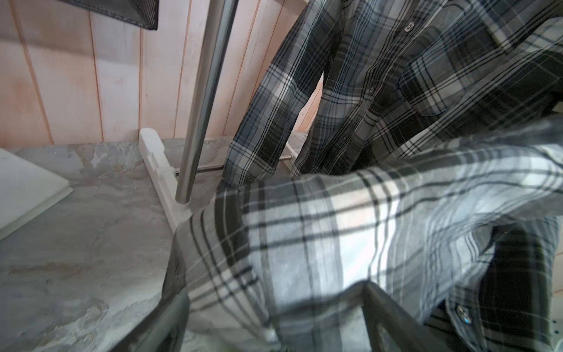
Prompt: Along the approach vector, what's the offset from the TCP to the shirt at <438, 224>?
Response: around 21 mm

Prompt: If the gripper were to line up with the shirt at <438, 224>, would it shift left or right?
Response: right

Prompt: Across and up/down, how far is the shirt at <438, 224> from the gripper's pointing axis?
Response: 86 mm to the right, 21 mm up

